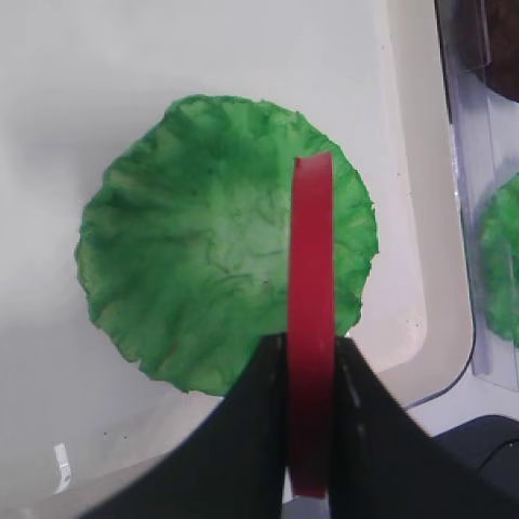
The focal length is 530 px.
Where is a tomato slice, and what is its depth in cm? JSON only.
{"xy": [313, 358], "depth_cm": 9.6}
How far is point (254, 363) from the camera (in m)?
0.101
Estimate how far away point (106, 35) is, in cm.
20.3
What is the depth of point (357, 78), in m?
0.249
